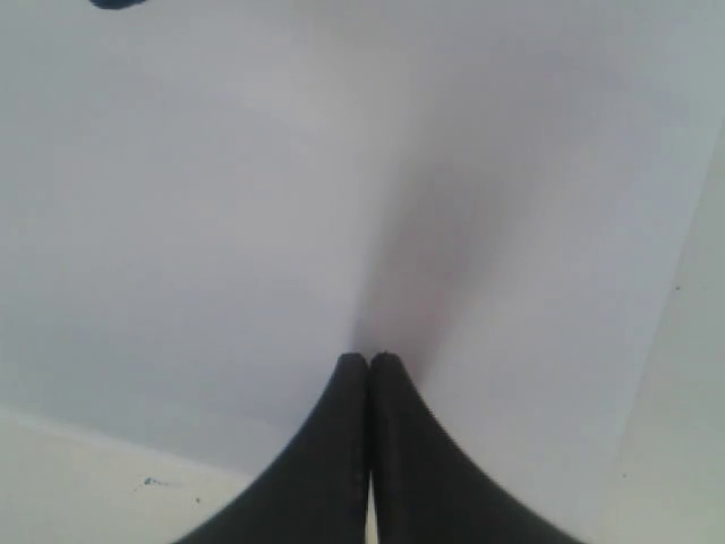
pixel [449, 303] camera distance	130 mm
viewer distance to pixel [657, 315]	131 mm
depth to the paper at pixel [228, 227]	128 mm
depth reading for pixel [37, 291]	127 mm
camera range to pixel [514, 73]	130 mm
